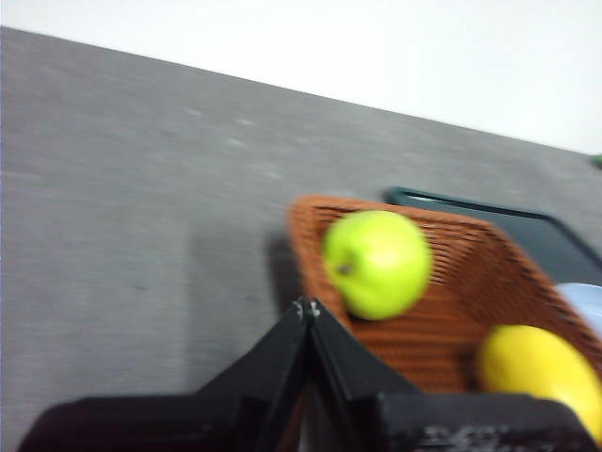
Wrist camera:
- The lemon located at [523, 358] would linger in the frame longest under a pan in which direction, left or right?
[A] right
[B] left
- A
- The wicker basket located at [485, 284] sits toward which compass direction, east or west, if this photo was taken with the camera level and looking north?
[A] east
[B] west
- A
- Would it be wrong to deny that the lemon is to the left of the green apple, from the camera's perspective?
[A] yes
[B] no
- B
